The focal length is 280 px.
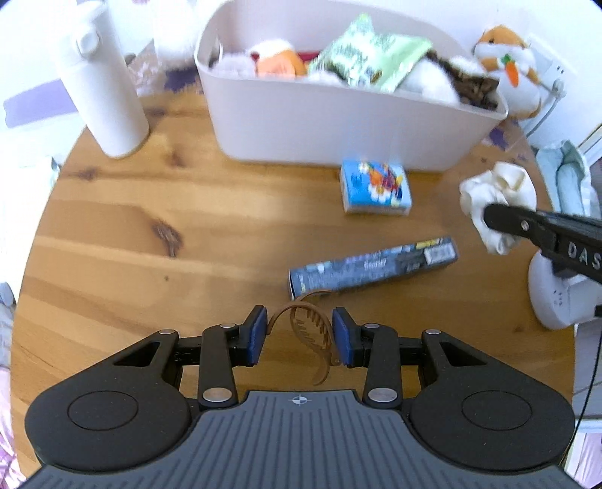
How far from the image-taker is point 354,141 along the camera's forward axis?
0.754ft

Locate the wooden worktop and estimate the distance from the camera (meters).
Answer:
(112, 225), 0.232 meters

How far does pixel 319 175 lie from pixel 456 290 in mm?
186

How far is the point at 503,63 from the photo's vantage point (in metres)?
0.29

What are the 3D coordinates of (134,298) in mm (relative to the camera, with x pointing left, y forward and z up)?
(152, 213, -42)

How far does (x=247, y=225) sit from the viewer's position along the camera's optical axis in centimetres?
25.1

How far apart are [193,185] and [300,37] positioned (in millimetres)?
236

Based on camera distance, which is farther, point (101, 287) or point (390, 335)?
point (101, 287)

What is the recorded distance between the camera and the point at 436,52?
287 mm

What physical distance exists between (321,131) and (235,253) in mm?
127

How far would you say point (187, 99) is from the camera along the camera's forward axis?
0.986ft

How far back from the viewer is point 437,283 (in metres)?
0.26

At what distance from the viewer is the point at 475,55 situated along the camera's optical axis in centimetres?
33.7

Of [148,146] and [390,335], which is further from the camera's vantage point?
[148,146]

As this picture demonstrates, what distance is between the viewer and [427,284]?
25.5 centimetres

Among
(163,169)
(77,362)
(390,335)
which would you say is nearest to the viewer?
(390,335)

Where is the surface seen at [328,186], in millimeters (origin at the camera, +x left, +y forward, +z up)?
(-23, 277, 66)

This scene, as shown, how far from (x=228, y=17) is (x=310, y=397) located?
351 millimetres
